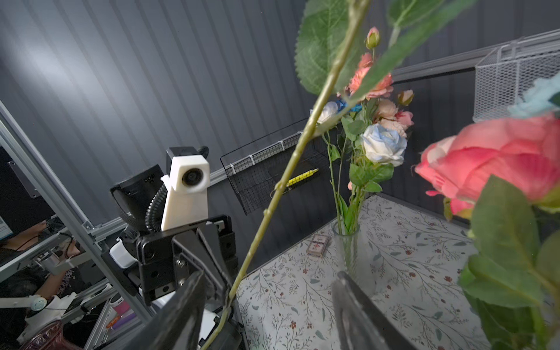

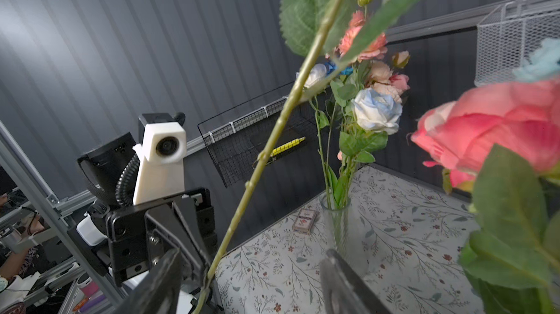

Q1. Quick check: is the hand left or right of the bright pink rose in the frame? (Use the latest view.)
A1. Left

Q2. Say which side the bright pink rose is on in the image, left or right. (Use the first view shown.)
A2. Right

